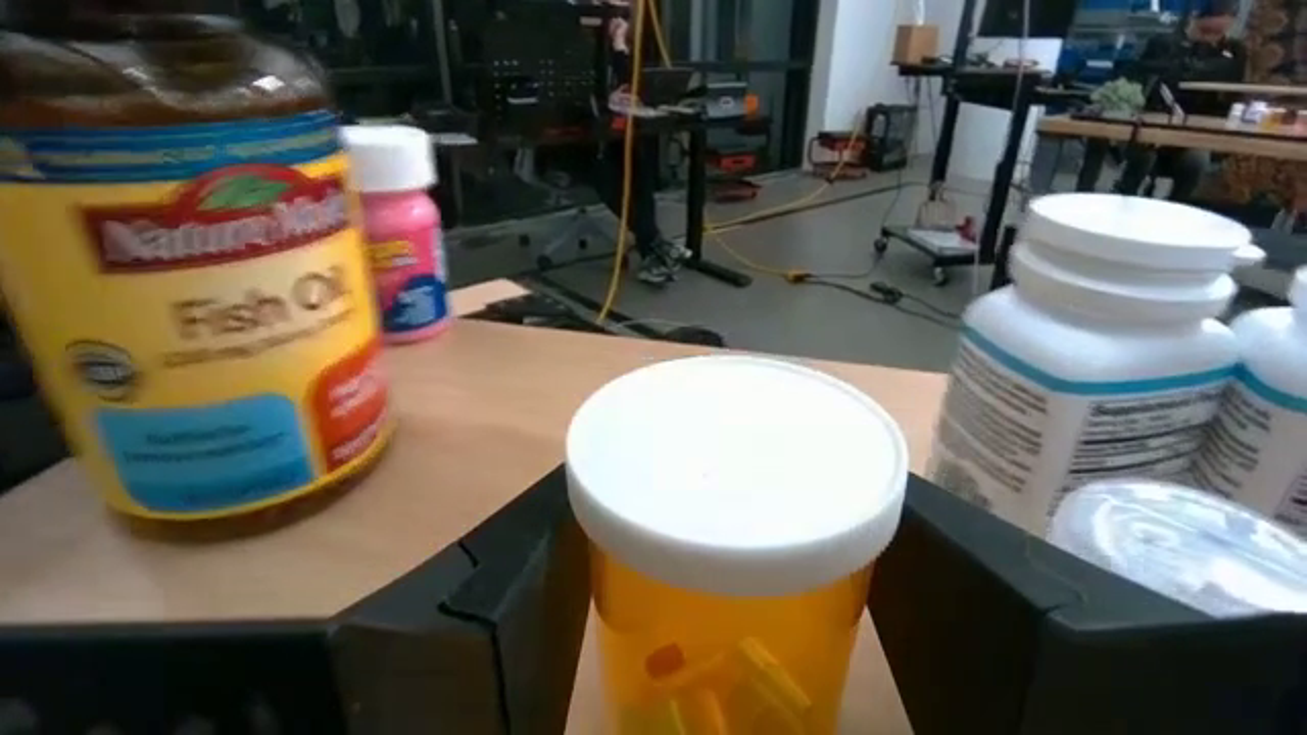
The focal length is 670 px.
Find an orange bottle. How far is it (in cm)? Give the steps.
Location: (736, 552)
Opposite edges: (591, 545), (887, 545)
Apparent span = 887 - 591 = 296 px
Physical span: about 3.4 cm
Distance = focal length * physical span / apparent span = 670 * 3.4 / 296 = 7.7 cm
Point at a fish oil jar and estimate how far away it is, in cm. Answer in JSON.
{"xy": [195, 266], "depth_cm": 12.9}
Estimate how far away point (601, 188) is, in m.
2.593
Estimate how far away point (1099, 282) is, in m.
0.132
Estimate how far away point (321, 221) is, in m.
0.147
